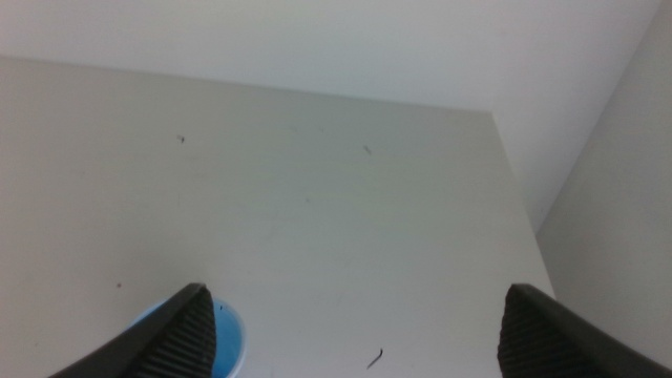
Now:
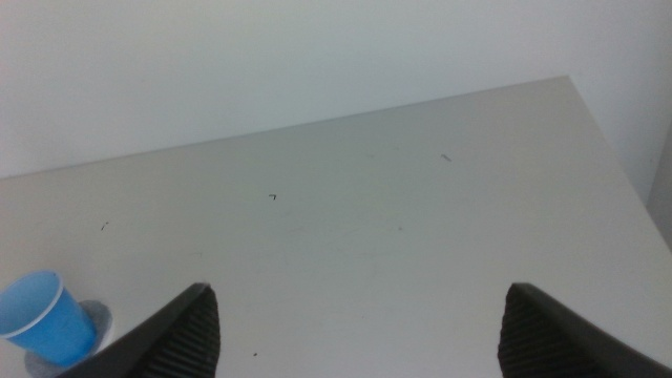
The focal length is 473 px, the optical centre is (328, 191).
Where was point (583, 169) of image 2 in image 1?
[485, 192]
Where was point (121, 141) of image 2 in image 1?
[28, 37]
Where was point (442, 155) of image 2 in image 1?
[363, 147]
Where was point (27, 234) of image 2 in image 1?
out of view
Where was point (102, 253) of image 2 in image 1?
out of view
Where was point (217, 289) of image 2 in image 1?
[93, 212]
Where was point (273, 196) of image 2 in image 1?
[181, 139]
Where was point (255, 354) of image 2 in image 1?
[117, 285]
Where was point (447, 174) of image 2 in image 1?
[364, 165]
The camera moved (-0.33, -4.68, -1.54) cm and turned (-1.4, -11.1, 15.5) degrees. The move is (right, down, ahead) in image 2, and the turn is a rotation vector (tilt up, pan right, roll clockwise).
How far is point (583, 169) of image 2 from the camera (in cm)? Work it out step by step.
Same point in image 1: (485, 192)
Lens distortion: small
With the camera's turn undone = (485, 192) rotated by (1.4, 11.1, -15.5) degrees = (587, 121)
Shift in y = 121 - 169 = -48 px
Pixels from centre = 121 - 191 = -70 px
Depth = (focal length * move down - pixels from centre * move ahead) / shift = (473 * (-4.68) - (-70) * (-1.54)) / (-48) = (-2213.64 - 107.8) / (-48) = -2321.44 / (-48) = 48.4 cm
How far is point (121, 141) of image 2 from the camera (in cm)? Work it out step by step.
Same point in image 1: (28, 37)
Lens distortion: small
With the camera's turn undone = (28, 37) rotated by (1.4, 11.1, -15.5) degrees = (114, 107)
Shift in y = 107 - 141 = -34 px
Pixels from centre = 107 - 191 = -84 px
Depth = (focal length * move down - pixels from centre * move ahead) / shift = (473 * (-4.68) - (-84) * (-1.54)) / (-34) = (-2213.64 - 129.36) / (-34) = -2343 / (-34) = 68.9 cm
